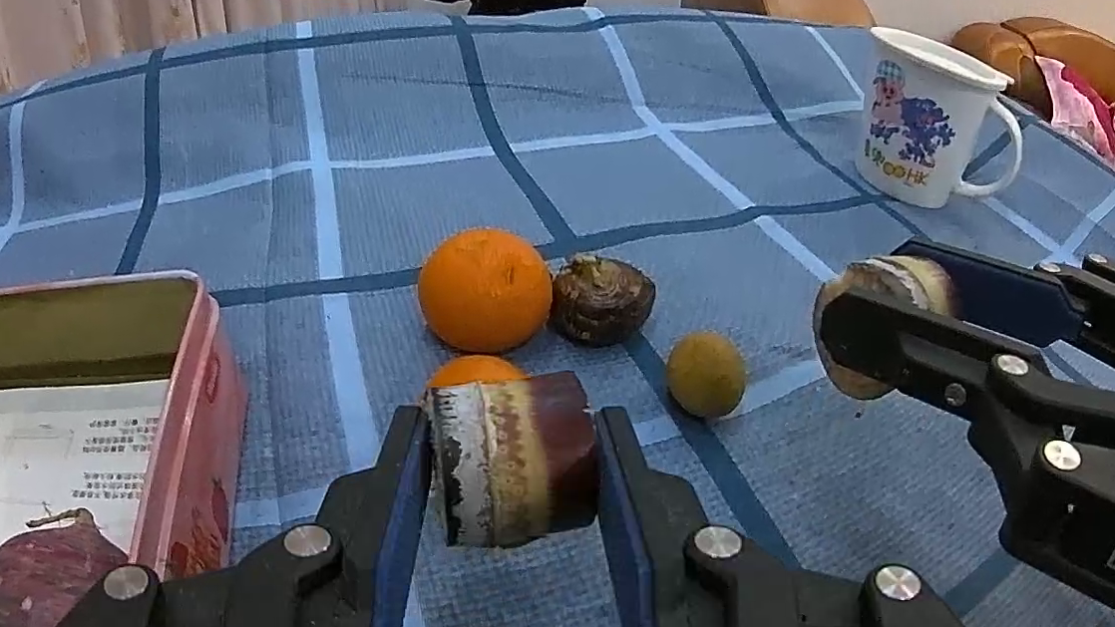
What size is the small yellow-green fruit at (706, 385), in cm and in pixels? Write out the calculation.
True span ≈ 2.9 cm
Edge pixels: (706, 331), (706, 418)
Apparent span = 418 − 331 = 87 px
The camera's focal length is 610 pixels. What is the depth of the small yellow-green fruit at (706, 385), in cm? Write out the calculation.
Depth = focal length × true span ÷ apparent span = 610 × 2.9 ÷ 87 = 20.3 cm
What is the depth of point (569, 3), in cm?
199.4
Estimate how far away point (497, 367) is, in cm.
17.3
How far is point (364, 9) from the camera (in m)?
2.131
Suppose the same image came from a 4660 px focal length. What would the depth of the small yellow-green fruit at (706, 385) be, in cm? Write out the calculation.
Depth = focal length × true span ÷ apparent span = 4660 × 2.9 ÷ 87 = 155.3 cm
